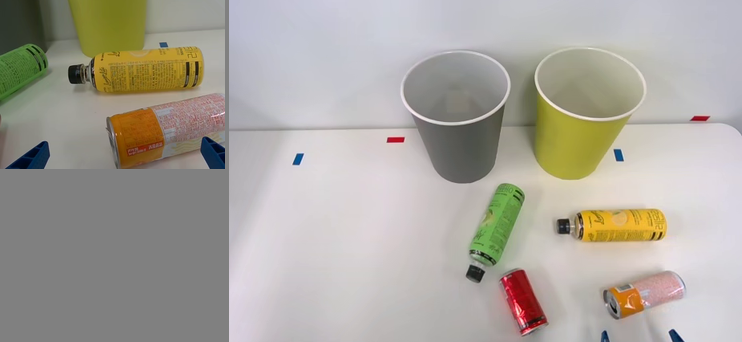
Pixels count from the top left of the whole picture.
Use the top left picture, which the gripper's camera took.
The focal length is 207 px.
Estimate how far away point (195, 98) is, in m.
0.221
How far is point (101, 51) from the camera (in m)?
0.465
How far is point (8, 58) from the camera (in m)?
0.342
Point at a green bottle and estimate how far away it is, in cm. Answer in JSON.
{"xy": [21, 69], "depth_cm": 34.9}
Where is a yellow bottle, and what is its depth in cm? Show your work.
Location: (141, 70)
Edge pixels: (68, 77), (203, 66)
Apparent span = sqrt((203 - 68)**2 + (77 - 66)**2) = 135 px
True span ~ 20.5 cm
Depth = focal length * true span / apparent span = 207 * 20.5 / 135 = 31.4 cm
